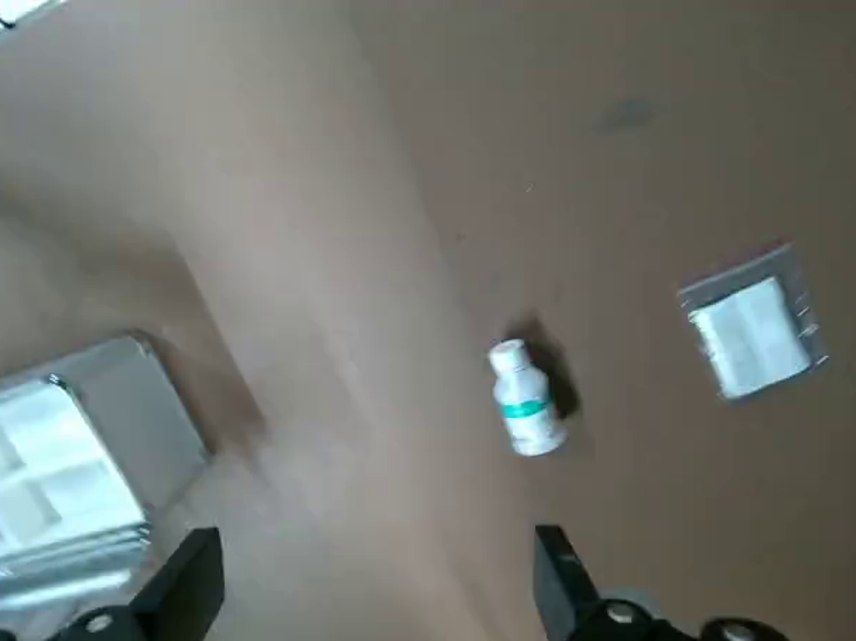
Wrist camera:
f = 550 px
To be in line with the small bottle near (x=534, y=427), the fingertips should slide 4.5 in to the right.
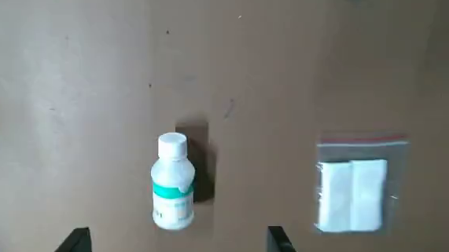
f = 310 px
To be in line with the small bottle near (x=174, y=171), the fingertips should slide 0.6 in to the left.
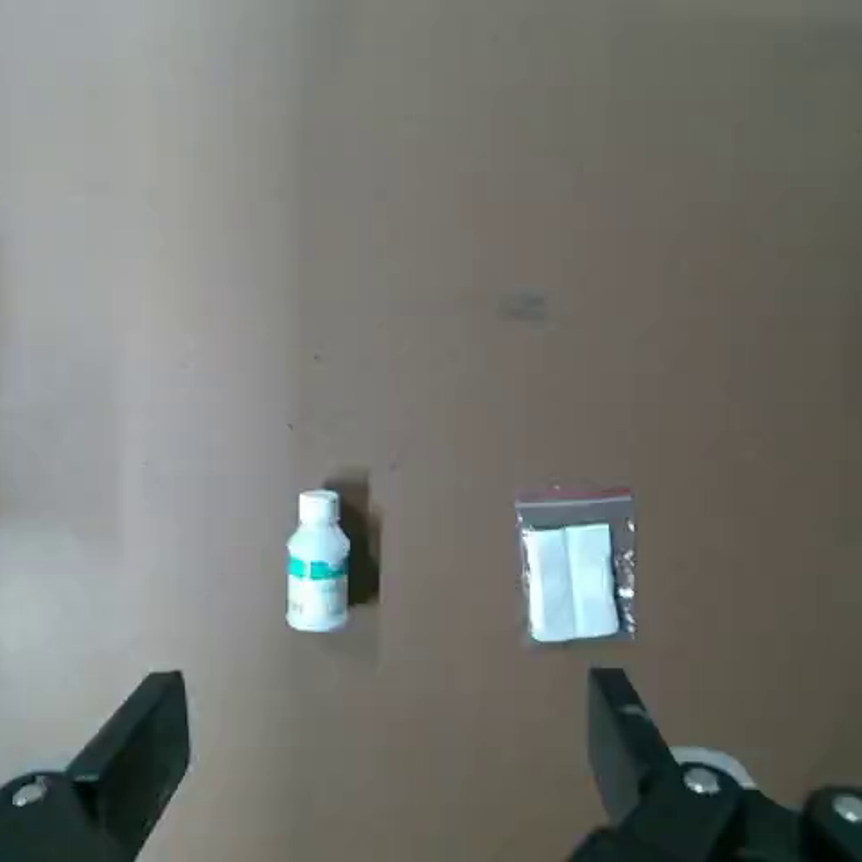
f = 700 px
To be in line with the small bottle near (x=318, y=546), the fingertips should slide 2.9 in to the left.
